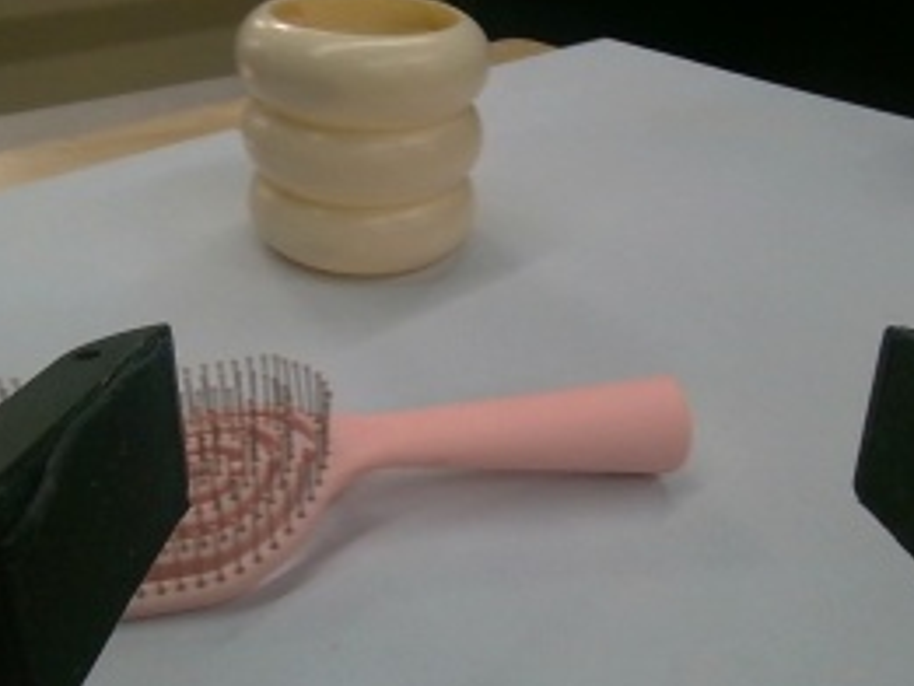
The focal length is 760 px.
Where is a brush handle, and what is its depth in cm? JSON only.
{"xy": [614, 425], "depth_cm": 22.5}
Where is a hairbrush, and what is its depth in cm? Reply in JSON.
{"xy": [278, 453], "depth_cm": 21.1}
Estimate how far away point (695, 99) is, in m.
0.56
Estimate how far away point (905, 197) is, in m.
0.44
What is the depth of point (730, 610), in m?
0.20
